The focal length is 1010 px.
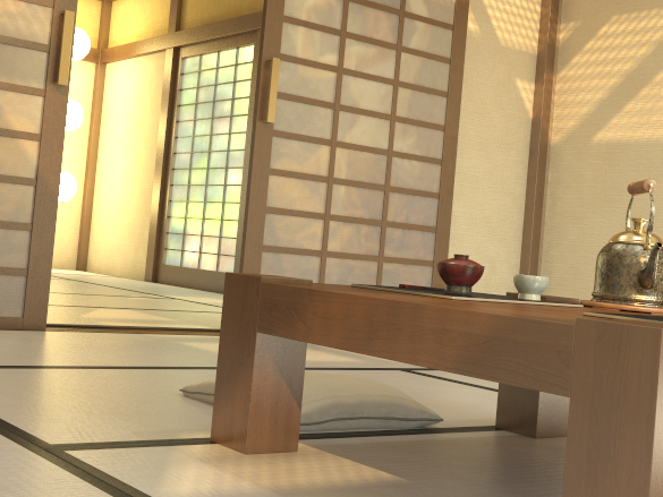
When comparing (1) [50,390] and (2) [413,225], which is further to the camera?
(2) [413,225]

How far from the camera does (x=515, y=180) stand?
5.91 m

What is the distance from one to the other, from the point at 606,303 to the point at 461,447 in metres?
0.45

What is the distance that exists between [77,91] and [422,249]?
622cm

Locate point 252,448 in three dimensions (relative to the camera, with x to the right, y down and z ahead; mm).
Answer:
(-157, 394, 1984)

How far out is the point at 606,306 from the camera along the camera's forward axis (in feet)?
7.35

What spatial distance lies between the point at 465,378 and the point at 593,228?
231 cm

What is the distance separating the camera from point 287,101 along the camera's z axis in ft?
15.5

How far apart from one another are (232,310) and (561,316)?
70 cm

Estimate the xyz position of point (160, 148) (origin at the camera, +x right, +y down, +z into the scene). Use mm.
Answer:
(-1617, -942, 9385)

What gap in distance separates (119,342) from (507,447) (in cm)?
187

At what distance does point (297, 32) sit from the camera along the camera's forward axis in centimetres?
473

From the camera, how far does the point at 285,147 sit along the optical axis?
4.72 metres

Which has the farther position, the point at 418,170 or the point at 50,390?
the point at 418,170

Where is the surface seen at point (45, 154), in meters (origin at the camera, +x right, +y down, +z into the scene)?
(-1.14, -0.38, 3.95)

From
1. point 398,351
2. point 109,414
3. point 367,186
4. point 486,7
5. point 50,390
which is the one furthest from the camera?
point 486,7

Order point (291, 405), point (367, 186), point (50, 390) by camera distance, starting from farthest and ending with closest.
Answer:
point (367, 186) > point (50, 390) > point (291, 405)

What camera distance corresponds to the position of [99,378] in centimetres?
279

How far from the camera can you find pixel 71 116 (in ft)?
31.6

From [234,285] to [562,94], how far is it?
14.1ft

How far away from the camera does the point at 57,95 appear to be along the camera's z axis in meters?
3.96

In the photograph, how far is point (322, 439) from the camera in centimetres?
222
